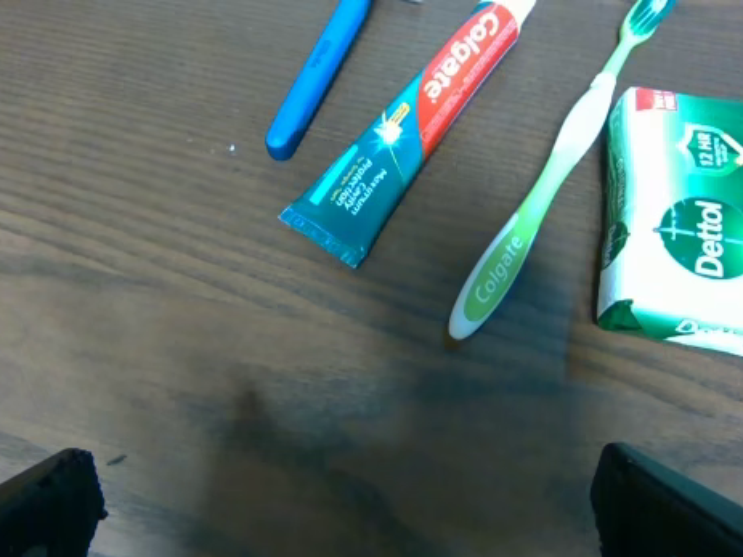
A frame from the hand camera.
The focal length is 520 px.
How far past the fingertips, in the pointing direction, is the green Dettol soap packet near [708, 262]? 6.9cm.
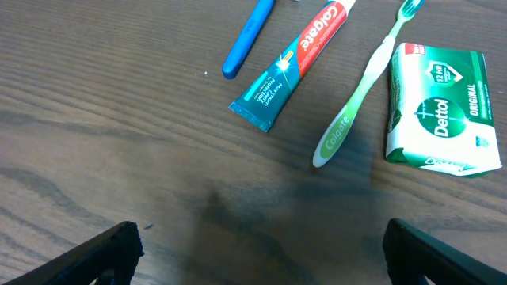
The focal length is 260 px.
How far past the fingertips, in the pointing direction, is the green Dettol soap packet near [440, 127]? 6.9cm.
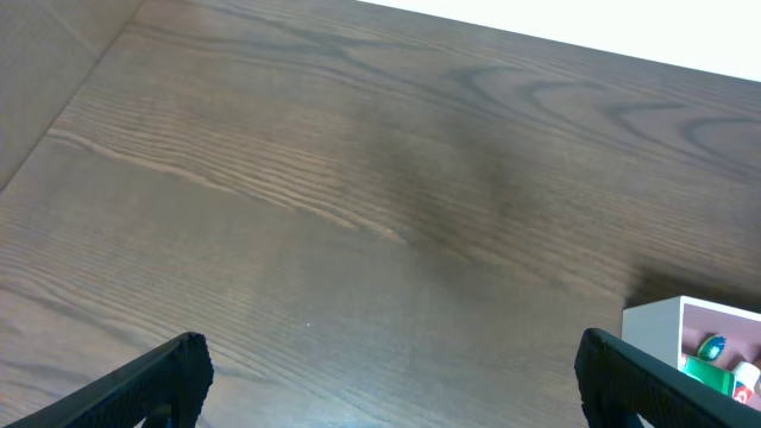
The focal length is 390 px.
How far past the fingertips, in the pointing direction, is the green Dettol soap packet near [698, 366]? 18.8cm.
